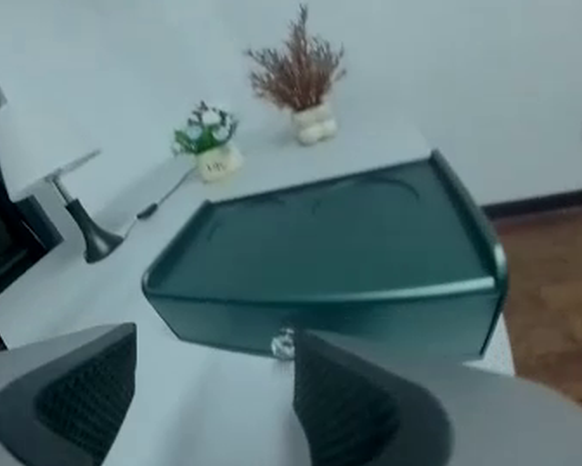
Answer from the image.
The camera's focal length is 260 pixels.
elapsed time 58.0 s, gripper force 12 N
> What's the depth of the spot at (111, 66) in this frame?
80.9 centimeters.
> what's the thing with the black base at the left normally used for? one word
Lighting
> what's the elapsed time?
The elapsed time is 58.0 s.
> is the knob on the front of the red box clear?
The knob looks clear, but the box is dark green, not red.
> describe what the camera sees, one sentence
A gripper's two dark fingers are in front of a dark green box with a clear knob on a white surface, with two small potted plants and a lamp behind it.
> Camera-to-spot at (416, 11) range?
76.8 centimeters.
